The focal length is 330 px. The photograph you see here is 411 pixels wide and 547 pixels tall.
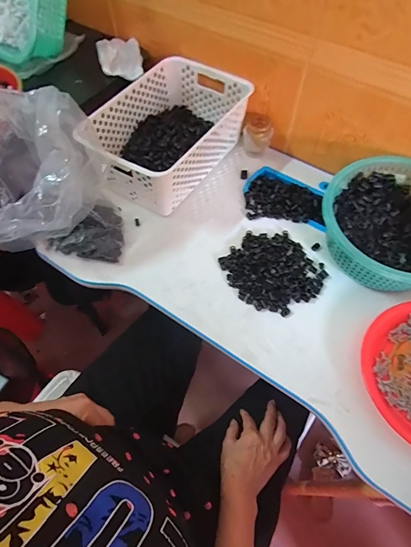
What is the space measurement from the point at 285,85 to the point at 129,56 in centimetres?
35.0

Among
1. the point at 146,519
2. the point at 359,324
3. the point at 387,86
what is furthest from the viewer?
the point at 387,86

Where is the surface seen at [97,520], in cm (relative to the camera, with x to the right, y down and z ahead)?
(-7.5, 17.2, 21.0)

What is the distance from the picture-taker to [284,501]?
0.87 metres

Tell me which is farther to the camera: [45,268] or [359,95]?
[45,268]

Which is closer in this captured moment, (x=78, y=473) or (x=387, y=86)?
(x=78, y=473)

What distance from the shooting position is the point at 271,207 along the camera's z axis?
2.145 feet

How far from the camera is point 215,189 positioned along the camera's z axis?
0.69 metres

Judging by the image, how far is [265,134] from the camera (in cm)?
71.7

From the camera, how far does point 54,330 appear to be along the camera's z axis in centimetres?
117.0

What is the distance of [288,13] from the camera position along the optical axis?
60.5 centimetres

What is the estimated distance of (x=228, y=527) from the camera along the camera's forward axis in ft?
1.29

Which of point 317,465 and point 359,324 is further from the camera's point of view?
point 317,465

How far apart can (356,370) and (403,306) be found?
0.448 ft

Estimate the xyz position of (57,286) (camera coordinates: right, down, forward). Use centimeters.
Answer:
(-42.5, 4.3, 94.2)

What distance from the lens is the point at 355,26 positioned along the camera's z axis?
0.56 metres

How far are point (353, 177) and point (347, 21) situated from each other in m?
0.23

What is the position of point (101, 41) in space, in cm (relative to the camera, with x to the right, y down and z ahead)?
(-23.5, -51.5, 80.5)

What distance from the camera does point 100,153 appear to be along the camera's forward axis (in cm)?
55.8

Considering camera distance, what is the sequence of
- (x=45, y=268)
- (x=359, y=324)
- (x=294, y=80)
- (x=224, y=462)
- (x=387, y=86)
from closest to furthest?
(x=224, y=462) < (x=359, y=324) < (x=387, y=86) < (x=294, y=80) < (x=45, y=268)

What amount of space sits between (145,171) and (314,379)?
412mm

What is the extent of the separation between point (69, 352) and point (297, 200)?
935mm

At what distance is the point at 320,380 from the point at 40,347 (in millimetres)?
1023
